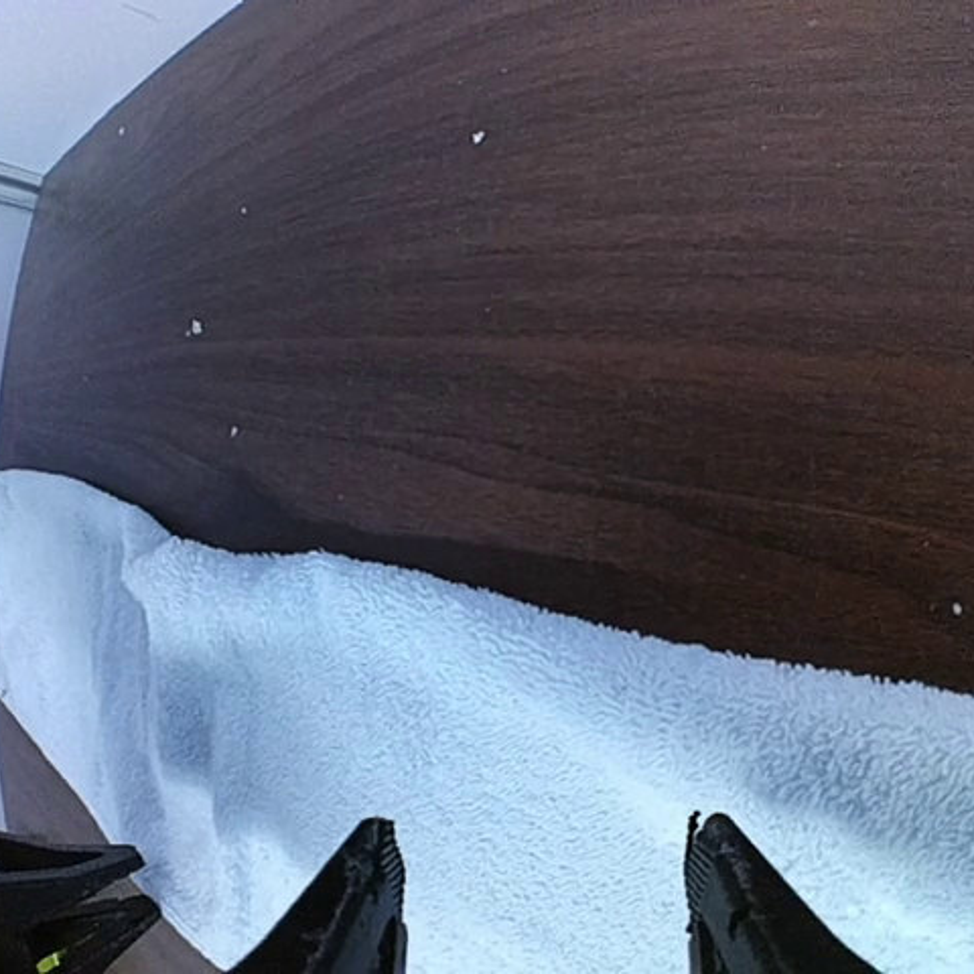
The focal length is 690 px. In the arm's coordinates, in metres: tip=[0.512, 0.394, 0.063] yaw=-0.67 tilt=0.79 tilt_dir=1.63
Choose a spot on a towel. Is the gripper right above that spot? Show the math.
Towel: at (232, 709)
Going straight down, the gripper lands at: (653, 787)
Gap right in the image ≈ -0.136 m
Gap up in the image ≈ 0.001 m
Image right, in the arm's axes = (cos(yaw), sin(yaw)) = (cos(-0.67), sin(-0.67)) = (0.784, -0.621)
Image up, in the arm's axes = (-sin(yaw), cos(yaw)) = (0.621, 0.784)
Move = gap right * image right + gap up * image up = -0.136 * (0.784, -0.621) + 0.001 * (0.621, 0.784) = (-0.106, 0.085) m
Goal = tip + move = (0.512, 0.394) + (-0.106, 0.085) = (0.406, 0.479) m
Length of the move = sqrt((-0.106)^2 + 0.085^2) = 0.136 m
Lined up (within 0.02 m)? 0.136 >= 0.02, so no
